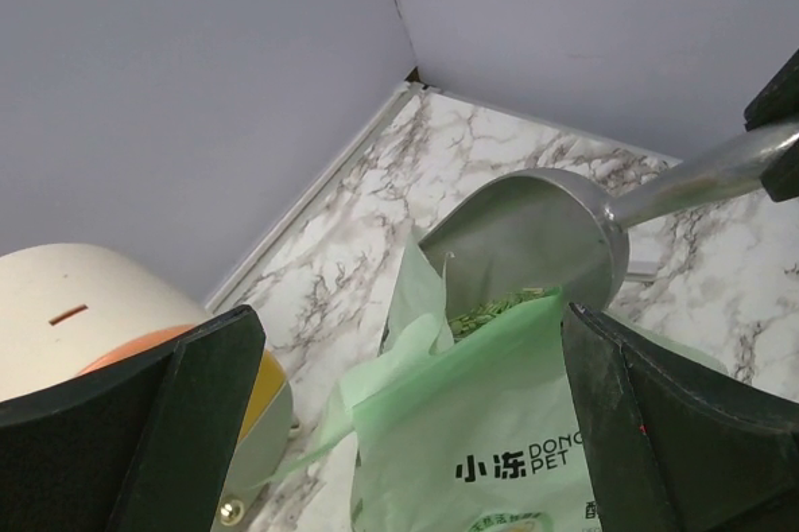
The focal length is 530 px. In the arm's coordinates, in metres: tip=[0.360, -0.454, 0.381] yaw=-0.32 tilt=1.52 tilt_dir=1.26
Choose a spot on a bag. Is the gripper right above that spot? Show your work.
Bag: pixel (472, 478)
Going straight down, the gripper lands at: (471, 438)
Gap right in the image ≈ -0.003 m
Gap up in the image ≈ -0.014 m
Image right, in the arm's axes = (cos(yaw), sin(yaw)) = (cos(-0.32), sin(-0.32)) = (0.949, -0.315)
Image up, in the arm's axes = (-sin(yaw), cos(yaw)) = (0.315, 0.949)
Move = gap right · image right + gap up · image up = -0.003 · (0.949, -0.315) + (-0.014) · (0.315, 0.949) = (-0.007, -0.012) m
Target = tip + move = (0.360, -0.454) + (-0.007, -0.012) = (0.353, -0.466) m
Length of the move = √((-0.007)² + (-0.012)²) = 0.014 m
Lined up (within 0.02 m)? 0.014 < 0.02, so yes
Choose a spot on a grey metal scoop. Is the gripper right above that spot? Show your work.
Grey metal scoop: pixel (540, 226)
Going straight down, the gripper lands at: (471, 438)
Gap right in the image ≈ 0.044 m
Gap up in the image ≈ 0.084 m
Image right, in the arm's axes = (cos(yaw), sin(yaw)) = (cos(-0.32), sin(-0.32)) = (0.949, -0.315)
Image up, in the arm's axes = (-sin(yaw), cos(yaw)) = (0.315, 0.949)
Move = gap right · image right + gap up · image up = 0.044 · (0.949, -0.315) + 0.084 · (0.315, 0.949) = (0.068, 0.066) m
Target = tip + move = (0.360, -0.454) + (0.068, 0.066) = (0.428, -0.388) m
Length of the move = √(0.068² + 0.066²) = 0.095 m
Lined up (within 0.02 m)? 0.095 ≥ 0.02, so no
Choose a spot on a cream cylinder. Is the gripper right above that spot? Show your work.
Cream cylinder: pixel (76, 301)
Going straight down, the gripper lands at: (471, 438)
Gap right in the image ≈ -0.264 m
Gap up in the image ≈ 0.112 m
Image right, in the arm's axes = (cos(yaw), sin(yaw)) = (cos(-0.32), sin(-0.32)) = (0.949, -0.315)
Image up, in the arm's axes = (-sin(yaw), cos(yaw)) = (0.315, 0.949)
Move = gap right · image right + gap up · image up = -0.264 · (0.949, -0.315) + 0.112 · (0.315, 0.949) = (-0.215, 0.189) m
Target = tip + move = (0.360, -0.454) + (-0.215, 0.189) = (0.145, -0.265) m
Length of the move = √((-0.215)² + 0.189²) = 0.286 m
Lined up (within 0.02 m)? 0.286 ≥ 0.02, so no
